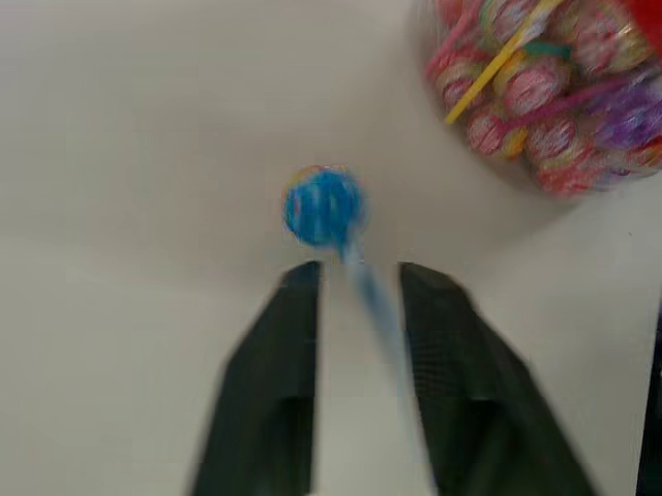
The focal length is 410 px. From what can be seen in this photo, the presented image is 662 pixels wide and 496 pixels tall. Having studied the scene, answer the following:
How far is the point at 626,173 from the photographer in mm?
163

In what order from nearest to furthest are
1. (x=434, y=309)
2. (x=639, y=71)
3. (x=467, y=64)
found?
(x=434, y=309) < (x=639, y=71) < (x=467, y=64)

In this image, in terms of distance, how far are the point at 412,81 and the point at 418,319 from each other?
131mm

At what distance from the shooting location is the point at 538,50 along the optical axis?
5.32 inches

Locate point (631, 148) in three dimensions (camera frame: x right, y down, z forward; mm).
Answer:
(109, -37, 146)

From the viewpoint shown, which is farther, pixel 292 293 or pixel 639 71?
pixel 639 71

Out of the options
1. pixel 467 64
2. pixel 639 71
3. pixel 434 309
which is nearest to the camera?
pixel 434 309

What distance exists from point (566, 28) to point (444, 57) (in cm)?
5.3

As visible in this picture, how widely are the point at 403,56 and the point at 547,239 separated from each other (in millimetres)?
105

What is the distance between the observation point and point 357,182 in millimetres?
157

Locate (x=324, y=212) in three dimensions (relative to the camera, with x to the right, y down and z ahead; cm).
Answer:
(-0.1, -1.1, 12.7)

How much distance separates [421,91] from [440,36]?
23 mm

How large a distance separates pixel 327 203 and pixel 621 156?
0.115 meters

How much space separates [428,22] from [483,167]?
69 millimetres

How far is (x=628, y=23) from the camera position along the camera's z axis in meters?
0.112

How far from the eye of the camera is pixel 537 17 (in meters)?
0.130

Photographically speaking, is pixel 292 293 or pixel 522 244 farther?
pixel 522 244

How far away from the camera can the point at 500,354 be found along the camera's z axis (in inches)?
2.59

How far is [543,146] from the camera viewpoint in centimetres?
16.2

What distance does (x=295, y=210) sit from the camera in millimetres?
128

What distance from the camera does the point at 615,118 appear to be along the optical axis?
0.448 feet

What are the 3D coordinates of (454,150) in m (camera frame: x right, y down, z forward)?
(0.055, -0.043, 0.179)

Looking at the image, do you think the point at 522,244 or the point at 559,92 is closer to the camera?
the point at 559,92
